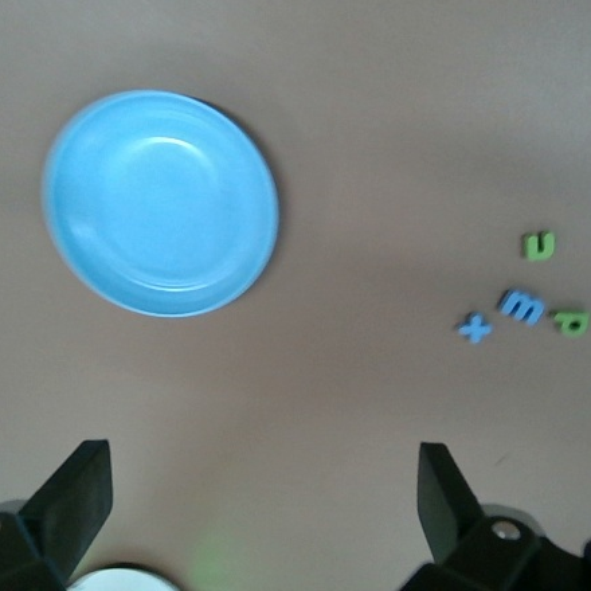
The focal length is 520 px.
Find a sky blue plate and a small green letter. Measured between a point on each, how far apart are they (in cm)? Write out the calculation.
Sky blue plate: at (160, 198), depth ≈ 46.4 cm
Small green letter: at (571, 323), depth ≈ 49.8 cm
Offset across the image ≈ 40.3 cm
Depth offset = 49.8 - 46.4 = 3.4 cm
Total distance = sqrt(offset across the image^2 + depth offset^2) = sqrt(40.3^2 + 3.4^2) = 40.4 cm
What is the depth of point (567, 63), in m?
0.418
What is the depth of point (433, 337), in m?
0.509
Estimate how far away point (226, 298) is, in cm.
47.3
